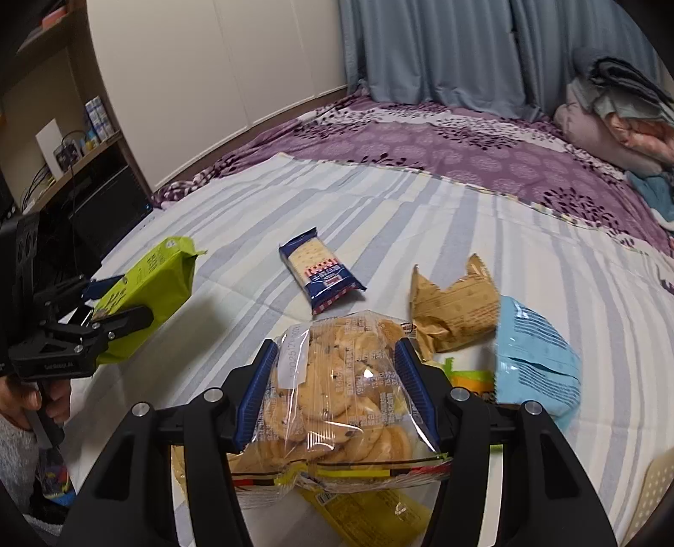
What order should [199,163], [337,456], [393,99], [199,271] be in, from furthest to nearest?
[393,99] > [199,163] > [199,271] > [337,456]

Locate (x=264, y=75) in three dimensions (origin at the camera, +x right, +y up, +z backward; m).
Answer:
(-0.282, 0.778, -0.779)

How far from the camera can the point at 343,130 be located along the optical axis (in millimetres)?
889

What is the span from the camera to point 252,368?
9.2 centimetres

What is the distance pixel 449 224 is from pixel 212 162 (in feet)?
2.58

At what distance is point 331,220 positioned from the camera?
1.234ft

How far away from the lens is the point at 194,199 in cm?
53.4

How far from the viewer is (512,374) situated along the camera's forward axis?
0.12 metres

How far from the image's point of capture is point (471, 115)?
92.1cm

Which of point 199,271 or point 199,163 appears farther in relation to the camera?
point 199,163

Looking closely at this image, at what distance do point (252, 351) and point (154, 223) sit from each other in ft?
1.47

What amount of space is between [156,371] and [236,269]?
159mm

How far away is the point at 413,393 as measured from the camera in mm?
83

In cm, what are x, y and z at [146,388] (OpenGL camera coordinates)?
(-19.8, -11.9, -19.8)

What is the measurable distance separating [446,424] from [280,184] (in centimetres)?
61.3

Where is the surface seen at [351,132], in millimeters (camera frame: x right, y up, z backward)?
(54, 516, -859)

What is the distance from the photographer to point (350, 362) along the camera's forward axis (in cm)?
9.7

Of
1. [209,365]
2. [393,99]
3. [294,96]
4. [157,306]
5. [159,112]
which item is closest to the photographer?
[157,306]

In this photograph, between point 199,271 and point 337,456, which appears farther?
point 199,271

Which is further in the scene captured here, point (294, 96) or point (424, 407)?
point (294, 96)

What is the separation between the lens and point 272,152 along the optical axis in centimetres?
82.8

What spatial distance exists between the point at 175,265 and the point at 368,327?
0.463 ft

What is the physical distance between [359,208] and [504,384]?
1.076 feet
